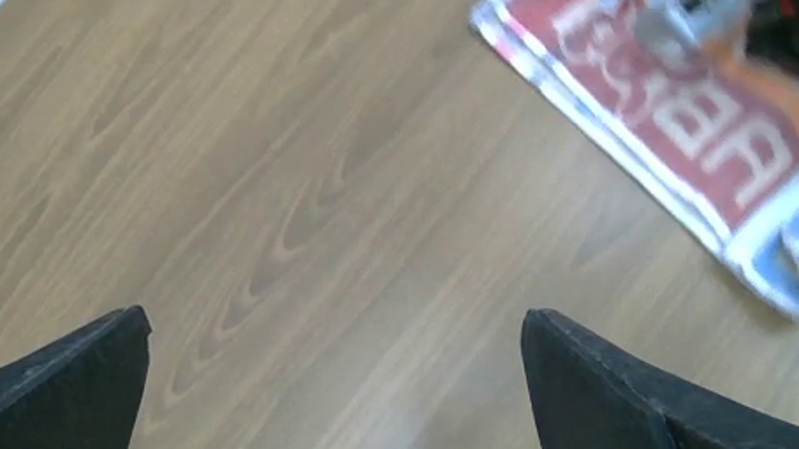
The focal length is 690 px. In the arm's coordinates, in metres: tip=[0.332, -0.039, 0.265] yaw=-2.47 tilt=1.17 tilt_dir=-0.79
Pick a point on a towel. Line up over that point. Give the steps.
Towel: pixel (745, 152)
Going straight down, the gripper lands at: (466, 389)
Error right in the picture ≈ 0.162 m
Error up in the picture ≈ 0.125 m
Picture right, in the arm's axes = (cos(yaw), sin(yaw)) = (cos(-2.47), sin(-2.47)) = (-0.783, -0.622)
Picture up, in the arm's axes = (-sin(yaw), cos(yaw)) = (0.622, -0.783)
Move = error right × picture right + error up × picture up = 0.162 × (-0.783, -0.622) + 0.125 × (0.622, -0.783) = (-0.049, -0.199) m
Target = tip + move = (0.332, -0.039) + (-0.049, -0.199) = (0.283, -0.238) m
Distance to move = √((-0.049)² + (-0.199)²) = 0.205 m
Lined up to begin with (within 0.02 m)? 0.205 ≥ 0.02, so no
